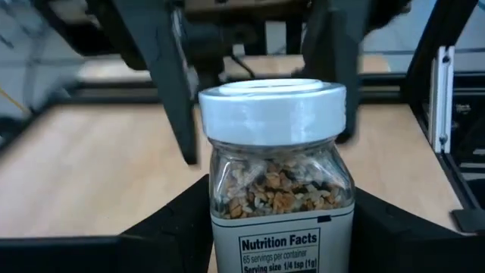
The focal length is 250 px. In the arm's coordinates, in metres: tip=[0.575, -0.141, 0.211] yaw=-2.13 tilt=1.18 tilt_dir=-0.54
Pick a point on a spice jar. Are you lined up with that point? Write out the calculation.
Spice jar: pixel (276, 189)
Going straight down, the gripper lands at: (267, 181)
Error right in the picture ~ 0.001 m
Error up in the picture ~ -0.029 m
Picture right, in the arm's axes = (cos(yaw), sin(yaw)) = (cos(-2.13), sin(-2.13)) = (-0.531, -0.848)
Picture up, in the arm's axes = (-sin(yaw), cos(yaw)) = (0.848, -0.531)
Move = error right * picture right + error up * picture up = 0.001 * (-0.531, -0.848) + (-0.029) * (0.848, -0.531) = (-0.025, 0.015) m
Goal = tip + move = (0.575, -0.141) + (-0.025, 0.015) = (0.550, -0.126) m
Length of the move = sqrt((-0.025)**2 + 0.015**2) = 0.029 m
Lined up (within 0.02 m)? 0.029 >= 0.02, so no
